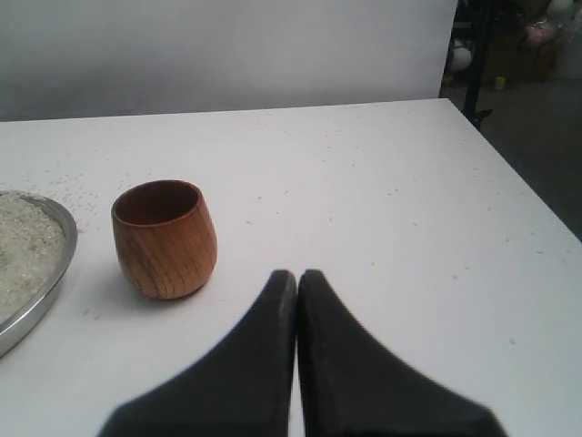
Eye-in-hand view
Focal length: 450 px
Question: Between the rice at pixel 31,237 and the wooden cup at pixel 165,236, which is at greater depth?
Answer: The rice.

Question: More than 4.8 cm wide: is that true of the wooden cup at pixel 165,236?
Answer: Yes.

